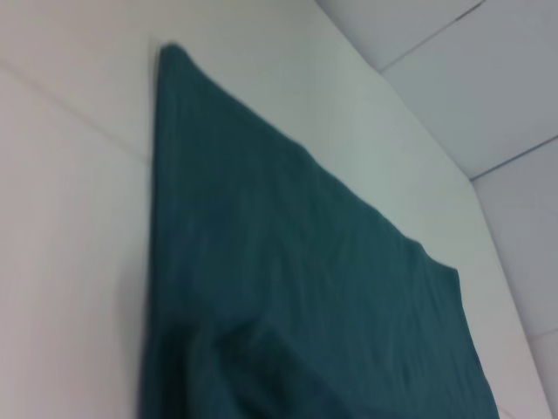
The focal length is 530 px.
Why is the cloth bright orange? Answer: The cloth isn't orange; it's dark teal.
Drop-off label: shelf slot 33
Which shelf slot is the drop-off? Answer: Slot 33
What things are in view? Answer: Teal cloth, pale surface, light tiles or panels
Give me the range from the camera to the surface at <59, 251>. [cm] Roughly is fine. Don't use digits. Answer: Twenty-six centimetres
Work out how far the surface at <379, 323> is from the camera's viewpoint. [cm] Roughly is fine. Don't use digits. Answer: Fifty centimetres
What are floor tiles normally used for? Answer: They are normally used to cover a floor with a hard, easy-to-clean surface.
